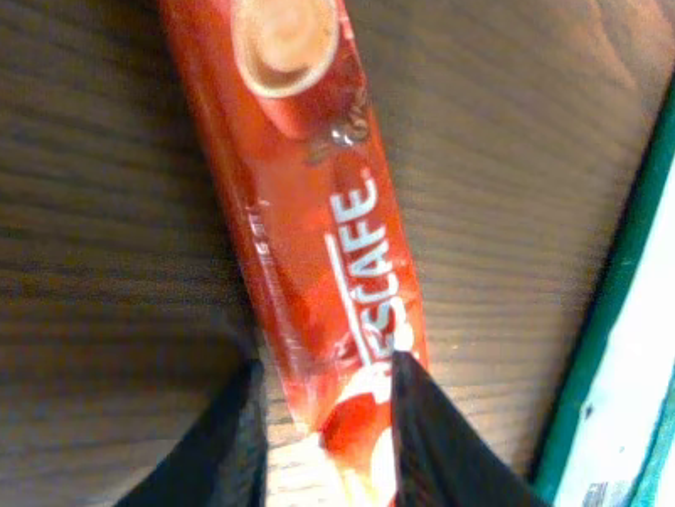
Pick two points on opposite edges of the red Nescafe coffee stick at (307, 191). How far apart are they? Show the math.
True size ≈ 2.5 cm
Edges: (225, 214), (388, 170)
Size in the image = sqrt((388 - 225)^2 + (214 - 170)^2) = 169 px
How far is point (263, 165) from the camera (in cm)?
7.4
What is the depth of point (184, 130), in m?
0.077
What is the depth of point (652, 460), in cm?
20.0
